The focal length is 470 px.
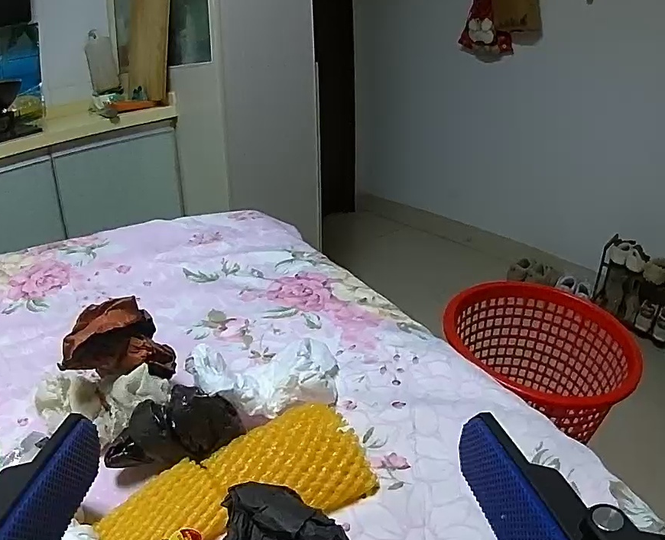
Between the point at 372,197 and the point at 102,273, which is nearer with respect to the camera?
the point at 102,273

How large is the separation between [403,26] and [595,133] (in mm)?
1104

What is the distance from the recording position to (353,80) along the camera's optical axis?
8.312ft

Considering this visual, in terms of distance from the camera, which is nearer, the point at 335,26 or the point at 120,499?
the point at 120,499

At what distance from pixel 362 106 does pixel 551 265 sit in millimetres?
1345

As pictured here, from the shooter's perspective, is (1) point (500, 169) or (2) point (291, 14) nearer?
(2) point (291, 14)

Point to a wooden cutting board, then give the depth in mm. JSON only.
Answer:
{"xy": [149, 38], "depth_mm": 1228}

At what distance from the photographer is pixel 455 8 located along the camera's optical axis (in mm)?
1951

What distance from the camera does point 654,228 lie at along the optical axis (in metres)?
1.624

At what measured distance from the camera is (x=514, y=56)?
1854mm

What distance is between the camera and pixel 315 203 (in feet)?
4.652

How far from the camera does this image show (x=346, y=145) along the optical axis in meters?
2.650

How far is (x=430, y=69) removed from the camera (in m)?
2.194

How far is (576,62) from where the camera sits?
5.427 ft

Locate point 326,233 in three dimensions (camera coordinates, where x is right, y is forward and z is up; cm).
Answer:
(-2.8, 244.2, 19.0)

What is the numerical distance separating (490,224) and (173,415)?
2.227 m

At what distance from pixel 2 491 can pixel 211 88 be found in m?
1.189

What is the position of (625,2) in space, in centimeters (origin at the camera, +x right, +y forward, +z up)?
(120.4, 138.4, 106.5)
